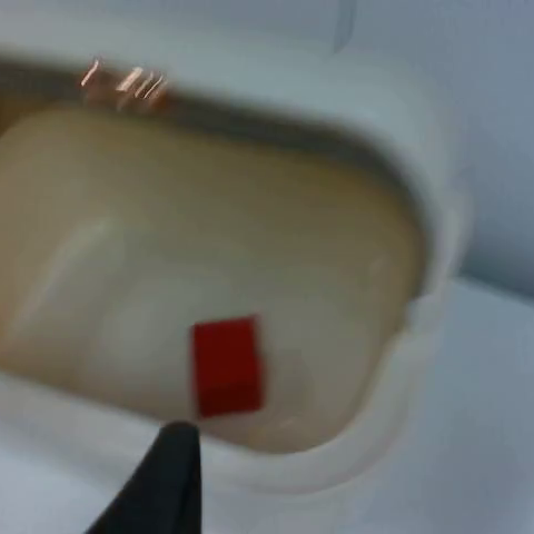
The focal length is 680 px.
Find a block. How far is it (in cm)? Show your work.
Location: (227, 365)
Edges: (220, 321), (231, 412)
Size in pixels = √((231 − 220)² + (412 − 321)²) = 92 px
Actual size ≈ 6.9 cm
Depth = focal length × actual size ÷ size in pixels = 680 × 6.9 ÷ 92 = 51.0 cm
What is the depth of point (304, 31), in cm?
49.0
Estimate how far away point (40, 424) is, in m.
0.40
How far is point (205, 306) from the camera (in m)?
0.57
